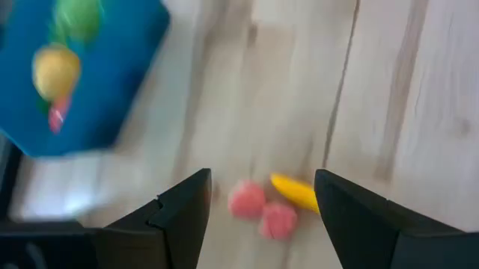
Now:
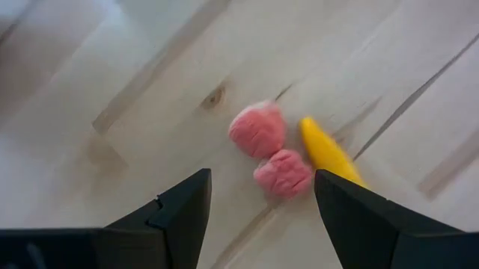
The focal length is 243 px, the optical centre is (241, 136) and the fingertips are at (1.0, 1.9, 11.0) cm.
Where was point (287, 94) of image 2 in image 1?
[256, 166]
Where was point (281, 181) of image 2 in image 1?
[276, 228]
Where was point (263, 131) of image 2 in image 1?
[246, 202]
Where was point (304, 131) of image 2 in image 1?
[274, 185]
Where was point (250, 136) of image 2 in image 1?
[242, 209]
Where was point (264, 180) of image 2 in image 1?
[266, 232]
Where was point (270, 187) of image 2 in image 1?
[271, 235]
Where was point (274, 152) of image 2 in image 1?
[261, 210]
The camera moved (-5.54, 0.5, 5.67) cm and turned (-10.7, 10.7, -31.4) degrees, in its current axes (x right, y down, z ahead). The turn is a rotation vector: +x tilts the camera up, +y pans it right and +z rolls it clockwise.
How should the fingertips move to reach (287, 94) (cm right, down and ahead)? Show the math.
Match in image 1: (256, 166)
Lens distortion: small
With the camera's turn undone = (256, 166) rotated by (10.7, -10.7, 31.4) degrees = (207, 114)
Shift in x = 207 - 287 = -80 px
Pixels from centre = 207 - 241 = -34 px
Depth = (focal length · move right - pixels from centre · move ahead) / shift = (243 · (-5.54) - (-34) · 5.67) / (-80) = (-1346.22 - (-192.78)) / (-80) = -1153.44 / (-80) = 14.4 cm
Right of the camera = (x - centre x) · depth / focal length = (287 - 241) · 14.4 / 243 = 2.7 cm
Down from the camera = (y - centre y) · depth / focal length = (94 - 136) · 14.4 / 243 = -2.5 cm
From the fingertips = (right, down, depth) - fingertips = (2.7, -2.5, 14.4) - (1.0, 1.9, 11.0) = (1.7, -4.4, 3.4) cm
Between the fingers? no
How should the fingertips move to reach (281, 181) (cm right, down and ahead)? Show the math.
Match in image 1: (276, 228)
Lens distortion: small
With the camera's turn undone = (276, 228) rotated by (10.7, -10.7, 31.4) degrees = (193, 174)
Shift in x = 193 - 281 = -88 px
Pixels from centre = 193 - 241 = -48 px
Depth = (focal length · move right - pixels from centre · move ahead) / shift = (243 · (-5.54) - (-48) · 5.67) / (-88) = (-1346.22 - (-272.16)) / (-88) = -1074.06 / (-88) = 12.2 cm
Right of the camera = (x - centre x) · depth / focal length = (281 - 241) · 12.2 / 243 = 2.0 cm
Down from the camera = (y - centre y) · depth / focal length = (181 - 136) · 12.2 / 243 = 2.3 cm
From the fingertips = (right, down, depth) - fingertips = (2.0, 2.3, 12.2) - (1.0, 1.9, 11.0) = (1.0, 0.4, 1.2) cm
Between the fingers? maybe
